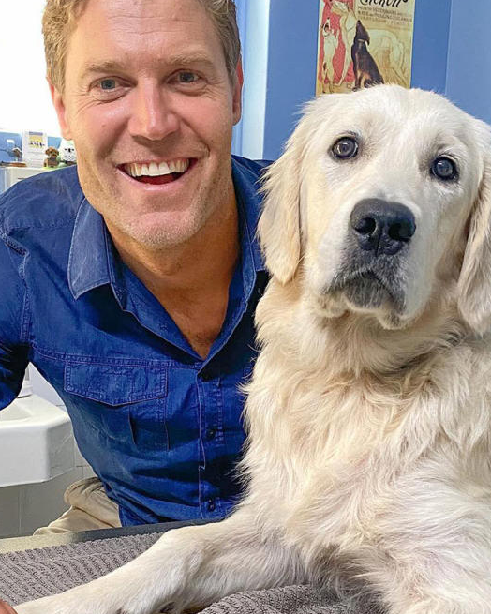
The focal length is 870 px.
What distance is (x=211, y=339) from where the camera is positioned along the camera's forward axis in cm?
132

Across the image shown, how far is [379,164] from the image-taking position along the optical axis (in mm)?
1020

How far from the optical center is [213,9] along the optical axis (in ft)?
4.15

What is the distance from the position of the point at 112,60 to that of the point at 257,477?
58 cm

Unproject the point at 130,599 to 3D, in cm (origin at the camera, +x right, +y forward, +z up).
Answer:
(-11, 86, -29)

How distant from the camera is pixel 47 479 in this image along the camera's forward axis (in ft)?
6.38

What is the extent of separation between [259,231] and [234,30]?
39 centimetres

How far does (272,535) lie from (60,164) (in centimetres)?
184

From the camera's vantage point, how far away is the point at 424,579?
848 mm

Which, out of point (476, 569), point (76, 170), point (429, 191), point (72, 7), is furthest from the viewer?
point (76, 170)

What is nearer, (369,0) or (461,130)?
(461,130)

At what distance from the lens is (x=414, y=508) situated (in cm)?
87

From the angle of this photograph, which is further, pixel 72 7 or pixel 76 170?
pixel 76 170

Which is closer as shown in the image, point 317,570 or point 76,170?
point 317,570

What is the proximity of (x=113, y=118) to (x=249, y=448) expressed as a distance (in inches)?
19.0

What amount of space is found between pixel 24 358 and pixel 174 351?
24 centimetres

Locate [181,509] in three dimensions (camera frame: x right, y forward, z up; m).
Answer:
(-0.10, 1.33, -0.31)

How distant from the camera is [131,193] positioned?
3.97 feet

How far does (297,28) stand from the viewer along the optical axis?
289cm

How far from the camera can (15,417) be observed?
2154 mm

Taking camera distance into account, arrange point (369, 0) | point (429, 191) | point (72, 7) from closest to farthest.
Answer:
point (429, 191), point (72, 7), point (369, 0)

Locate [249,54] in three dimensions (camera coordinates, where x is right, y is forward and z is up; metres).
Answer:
(0.01, 2.94, 0.85)

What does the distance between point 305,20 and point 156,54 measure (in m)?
1.86
